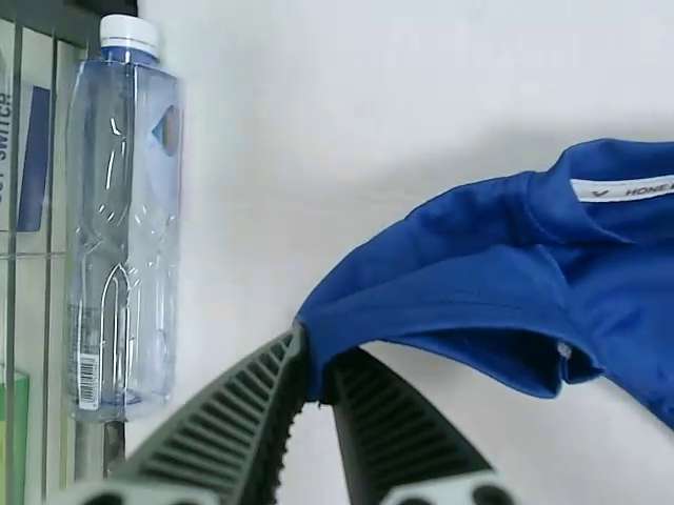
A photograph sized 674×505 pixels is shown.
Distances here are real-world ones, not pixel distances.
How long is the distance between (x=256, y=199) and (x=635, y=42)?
0.197 meters

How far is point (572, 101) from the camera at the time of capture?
202mm

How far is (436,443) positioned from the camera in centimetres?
8.9

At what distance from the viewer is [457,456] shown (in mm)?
85

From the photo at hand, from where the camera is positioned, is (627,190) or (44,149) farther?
(44,149)

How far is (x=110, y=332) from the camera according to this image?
0.877 feet

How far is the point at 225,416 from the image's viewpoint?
0.094m

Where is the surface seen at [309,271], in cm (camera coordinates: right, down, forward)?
(-1.7, 1.0, 26.4)

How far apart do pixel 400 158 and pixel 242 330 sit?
0.455 feet

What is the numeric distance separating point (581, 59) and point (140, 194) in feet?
0.794

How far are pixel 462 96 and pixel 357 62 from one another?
0.196 feet

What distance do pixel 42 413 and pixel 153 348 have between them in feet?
0.557

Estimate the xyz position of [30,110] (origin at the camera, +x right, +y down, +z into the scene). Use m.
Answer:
(-0.231, -0.107, 0.356)

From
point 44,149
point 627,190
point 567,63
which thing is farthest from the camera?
point 44,149

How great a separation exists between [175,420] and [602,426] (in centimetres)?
18.3

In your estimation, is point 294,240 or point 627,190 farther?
point 294,240

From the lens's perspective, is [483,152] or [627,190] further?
[483,152]

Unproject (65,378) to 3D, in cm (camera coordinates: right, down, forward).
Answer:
(-15.2, 6.9, 26.5)

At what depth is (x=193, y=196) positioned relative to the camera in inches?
11.92

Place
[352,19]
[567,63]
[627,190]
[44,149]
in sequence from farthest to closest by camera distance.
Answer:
[44,149]
[352,19]
[567,63]
[627,190]

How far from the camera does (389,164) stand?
0.241 metres

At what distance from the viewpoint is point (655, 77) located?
0.617ft

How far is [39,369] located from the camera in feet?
1.263
